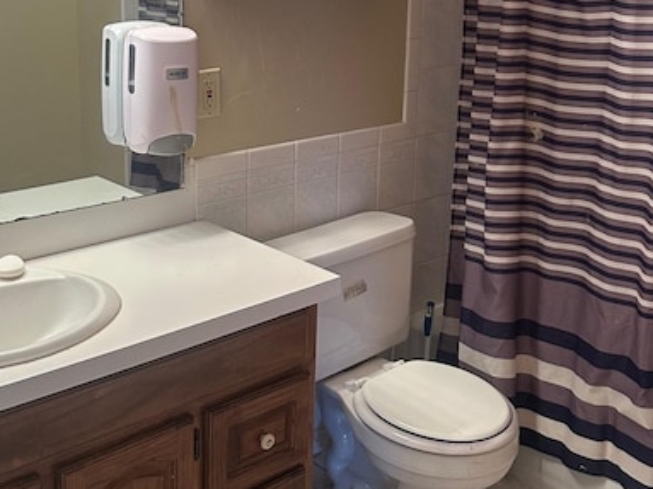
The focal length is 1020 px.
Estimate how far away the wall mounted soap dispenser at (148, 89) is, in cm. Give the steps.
Opposite edges: (148, 21), (149, 156)
Actual span: about 29.8 cm
Span in the image = sqrt((149 - 148)^2 + (156 - 21)^2) = 135 px
Depth = focal length * actual span / span in the image = 1020 * 29.8 / 135 = 225.2 cm
